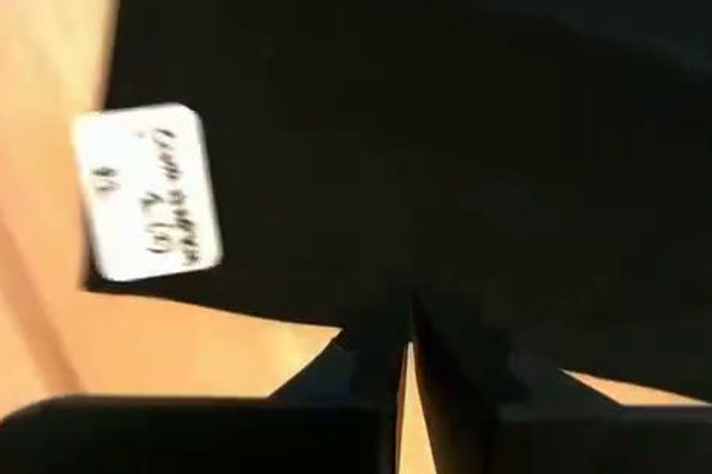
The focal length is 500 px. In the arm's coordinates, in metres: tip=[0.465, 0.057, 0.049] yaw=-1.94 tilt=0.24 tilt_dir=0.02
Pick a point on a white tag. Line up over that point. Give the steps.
White tag: pixel (147, 188)
Where the gripper would land: (412, 260)
Error right in the picture ≈ -0.081 m
Error up in the picture ≈ 0.022 m
Picture right, in the arm's axes = (cos(yaw), sin(yaw)) = (cos(-1.94), sin(-1.94)) = (-0.361, -0.933)
Picture up, in the arm's axes = (-sin(yaw), cos(yaw)) = (0.933, -0.361)
Move = error right · picture right + error up · picture up = -0.081 · (-0.361, -0.933) + 0.022 · (0.933, -0.361) = (0.050, 0.068) m
New position = tip + move = (0.465, 0.057) + (0.050, 0.068) = (0.515, 0.125) m
Length of the move = √(0.050² + 0.068²) = 0.084 m
Already lined up (within 0.02 m)? 0.084 ≥ 0.02, so no
